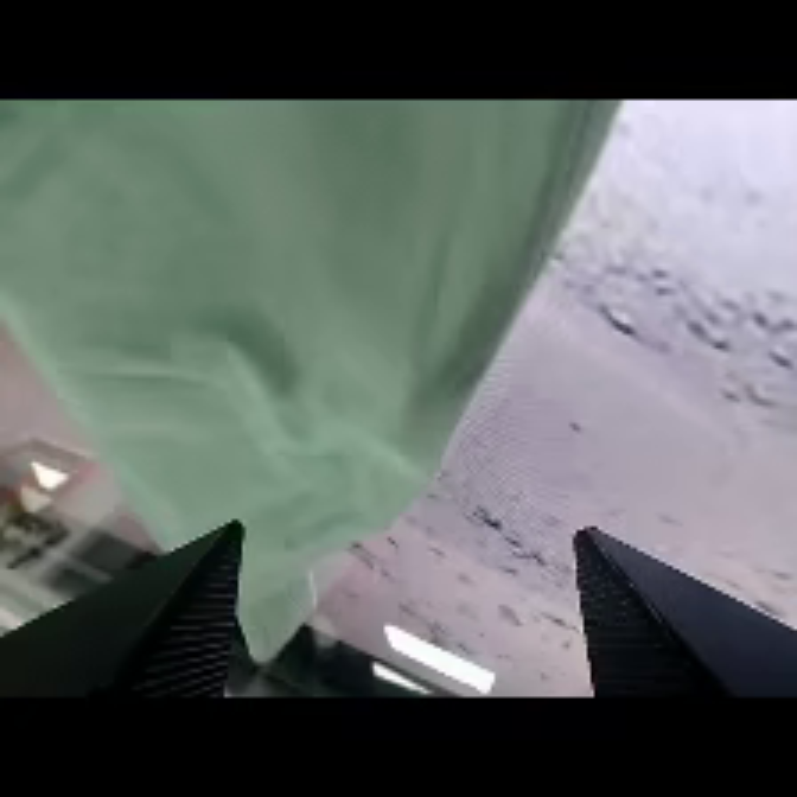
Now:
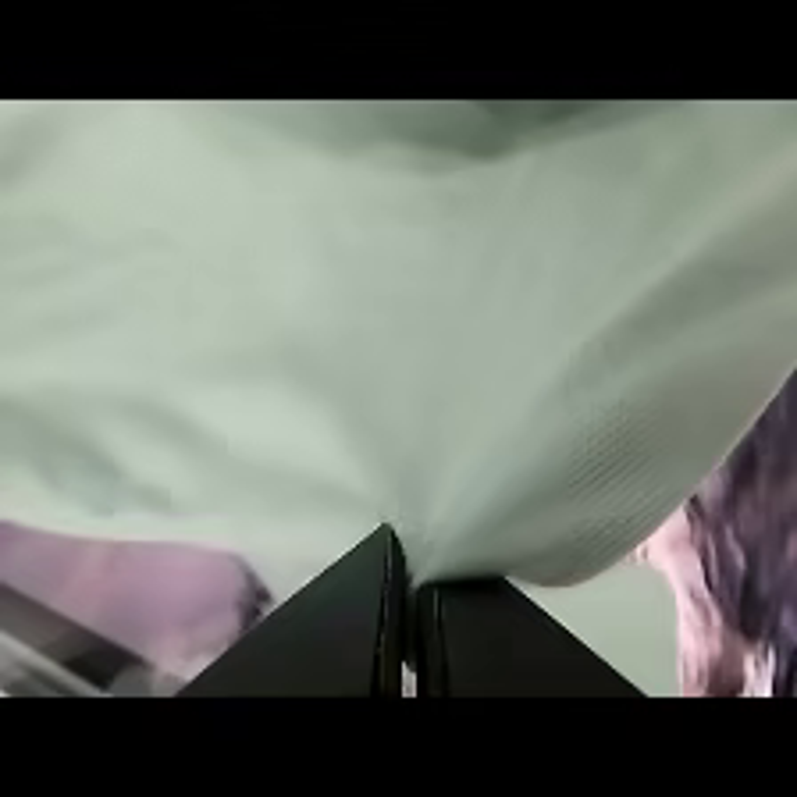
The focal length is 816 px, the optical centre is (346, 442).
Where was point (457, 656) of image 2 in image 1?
on the gripper
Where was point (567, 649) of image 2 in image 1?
on the gripper
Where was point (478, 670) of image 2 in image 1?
on the gripper
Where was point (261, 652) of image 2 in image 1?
on the gripper
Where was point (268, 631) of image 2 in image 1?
on the gripper
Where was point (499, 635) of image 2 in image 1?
on the gripper
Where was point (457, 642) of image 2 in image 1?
on the gripper
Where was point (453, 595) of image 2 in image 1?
on the gripper
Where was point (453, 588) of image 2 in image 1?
on the gripper
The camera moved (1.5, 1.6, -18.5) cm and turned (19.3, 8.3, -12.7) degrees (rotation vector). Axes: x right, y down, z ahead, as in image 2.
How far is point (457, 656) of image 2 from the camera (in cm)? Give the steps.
Match in image 1: it moves with the camera, so can't triangulate
Depth ~ 11.6 cm
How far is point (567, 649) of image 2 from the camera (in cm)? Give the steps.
Match in image 1: it moves with the camera, so can't triangulate
Depth ~ 11.5 cm
